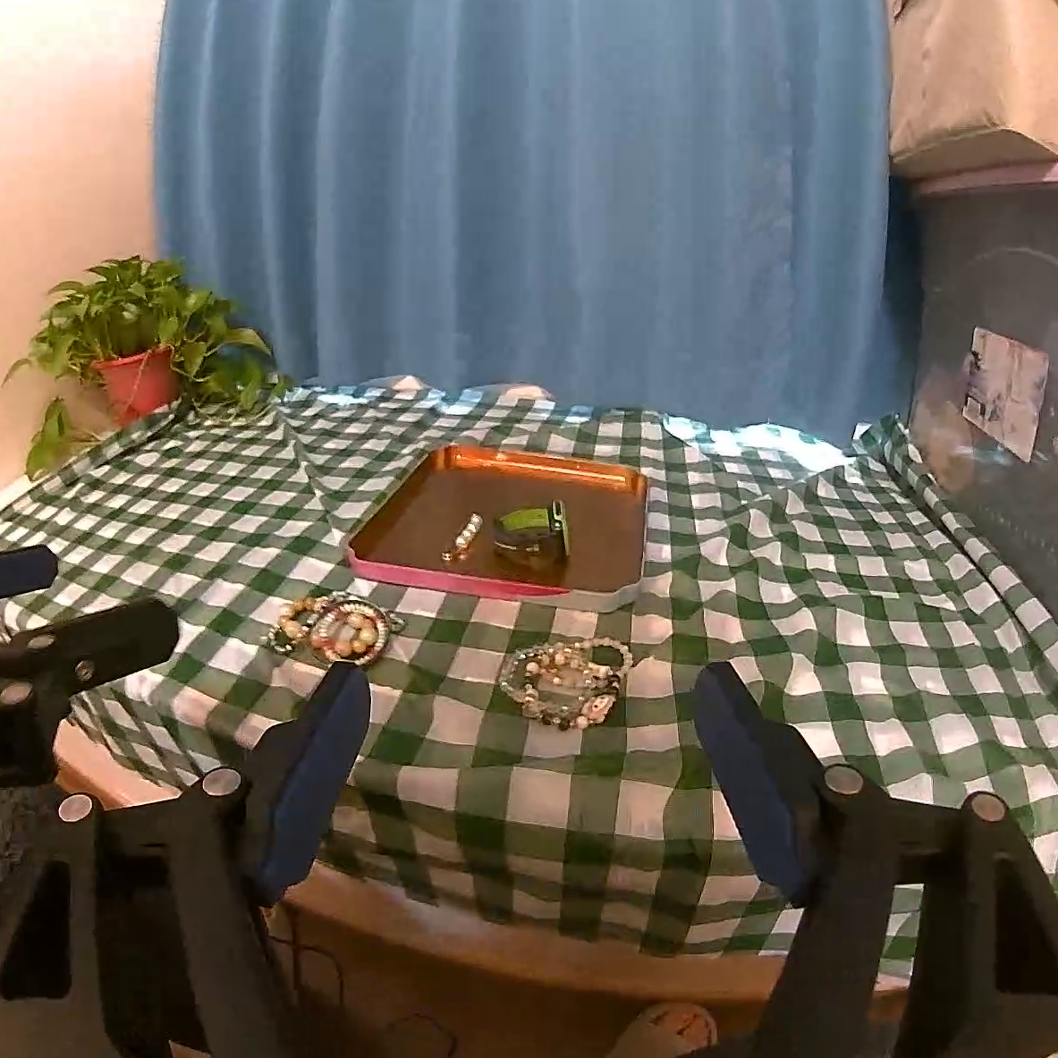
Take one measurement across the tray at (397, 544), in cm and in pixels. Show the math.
True size ~ 25.6 cm
Edge pixels: (379, 508), (643, 542)
Size in pixels = sqrt((643 - 379)**2 + (542 - 508)**2) = 266 px
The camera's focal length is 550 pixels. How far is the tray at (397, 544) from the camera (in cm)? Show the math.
Distance = focal length * true size / size in pixels = 550 * 25.6 / 266 = 52.9 cm
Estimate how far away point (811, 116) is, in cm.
50.4
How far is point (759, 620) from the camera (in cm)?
40.2
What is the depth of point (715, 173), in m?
0.566
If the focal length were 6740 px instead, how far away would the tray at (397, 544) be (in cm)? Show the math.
Distance = focal length * true size / size in pixels = 6740 * 25.6 / 266 = 648.7 cm
